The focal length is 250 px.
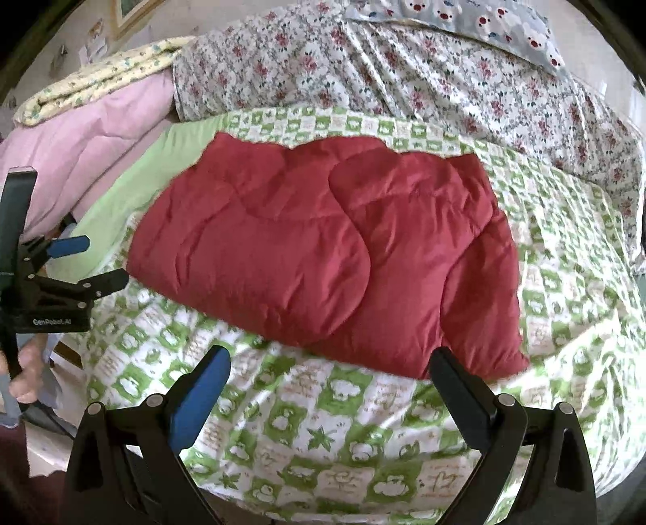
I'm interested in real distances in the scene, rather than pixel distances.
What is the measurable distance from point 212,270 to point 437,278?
0.654ft

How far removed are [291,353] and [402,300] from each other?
13.3cm

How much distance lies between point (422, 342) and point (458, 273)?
0.238 ft

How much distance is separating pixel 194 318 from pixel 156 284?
0.069 meters

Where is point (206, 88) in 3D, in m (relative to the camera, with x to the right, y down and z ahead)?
(-0.383, -0.597, 0.549)

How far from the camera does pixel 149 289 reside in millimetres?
304

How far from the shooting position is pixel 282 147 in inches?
14.11

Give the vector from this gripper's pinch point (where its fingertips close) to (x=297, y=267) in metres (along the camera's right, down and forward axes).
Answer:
(-0.026, -0.044, 0.071)

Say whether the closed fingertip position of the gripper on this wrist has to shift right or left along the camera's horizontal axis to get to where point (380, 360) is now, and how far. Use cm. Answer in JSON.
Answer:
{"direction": "right", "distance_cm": 3.8}

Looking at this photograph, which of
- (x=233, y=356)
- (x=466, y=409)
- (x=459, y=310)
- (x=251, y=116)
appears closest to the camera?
(x=466, y=409)

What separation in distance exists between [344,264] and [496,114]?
23.75 inches

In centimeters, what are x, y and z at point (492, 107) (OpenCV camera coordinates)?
(40.6, -41.7, 40.4)

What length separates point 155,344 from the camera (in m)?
0.255

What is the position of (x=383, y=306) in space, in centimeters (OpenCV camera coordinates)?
(4.1, 2.2, 18.0)

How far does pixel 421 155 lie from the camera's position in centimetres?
28.3

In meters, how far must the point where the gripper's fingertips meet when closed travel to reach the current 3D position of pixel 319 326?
0.060

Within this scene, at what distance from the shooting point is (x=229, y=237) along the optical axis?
0.227 metres

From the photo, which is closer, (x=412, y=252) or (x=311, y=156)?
(x=412, y=252)

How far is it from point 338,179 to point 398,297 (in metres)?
0.150

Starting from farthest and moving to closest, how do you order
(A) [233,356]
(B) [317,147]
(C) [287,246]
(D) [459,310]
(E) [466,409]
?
(B) [317,147], (A) [233,356], (C) [287,246], (D) [459,310], (E) [466,409]

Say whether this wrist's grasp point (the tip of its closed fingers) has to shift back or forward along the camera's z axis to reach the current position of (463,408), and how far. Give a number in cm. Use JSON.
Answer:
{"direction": "back", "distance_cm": 5.9}

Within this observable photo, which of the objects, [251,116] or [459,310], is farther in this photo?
[251,116]

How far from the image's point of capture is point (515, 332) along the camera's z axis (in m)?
0.150

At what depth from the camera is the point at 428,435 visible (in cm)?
16.5

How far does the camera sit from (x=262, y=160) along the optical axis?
0.312 metres

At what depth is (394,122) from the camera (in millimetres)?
507
